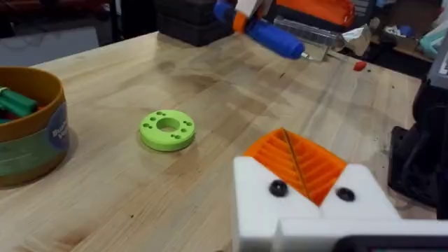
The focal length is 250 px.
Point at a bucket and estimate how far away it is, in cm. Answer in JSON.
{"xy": [35, 134], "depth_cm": 28.3}
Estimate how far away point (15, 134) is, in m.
0.266
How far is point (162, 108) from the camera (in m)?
0.487
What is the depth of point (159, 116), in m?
0.430
